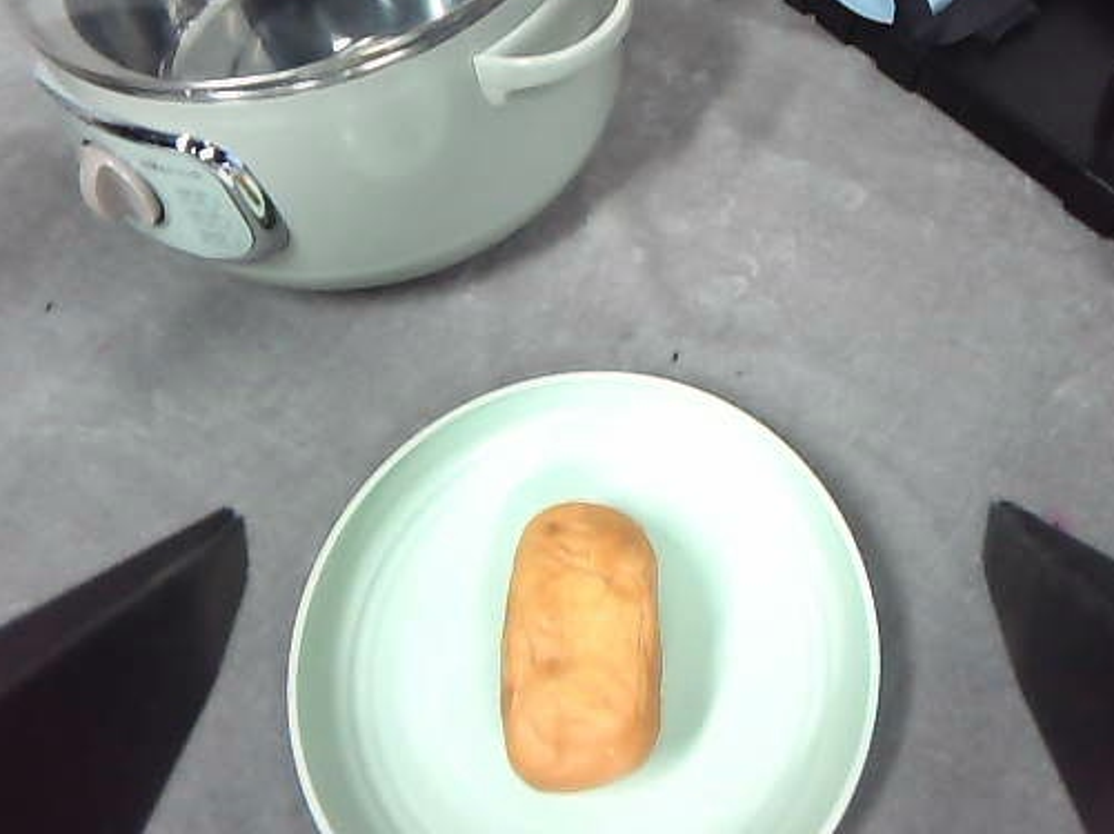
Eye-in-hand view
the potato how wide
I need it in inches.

1.9

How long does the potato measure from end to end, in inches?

3.5

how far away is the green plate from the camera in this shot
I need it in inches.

14.2

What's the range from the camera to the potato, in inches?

12.5

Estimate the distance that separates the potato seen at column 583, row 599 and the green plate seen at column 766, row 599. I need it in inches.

3.0

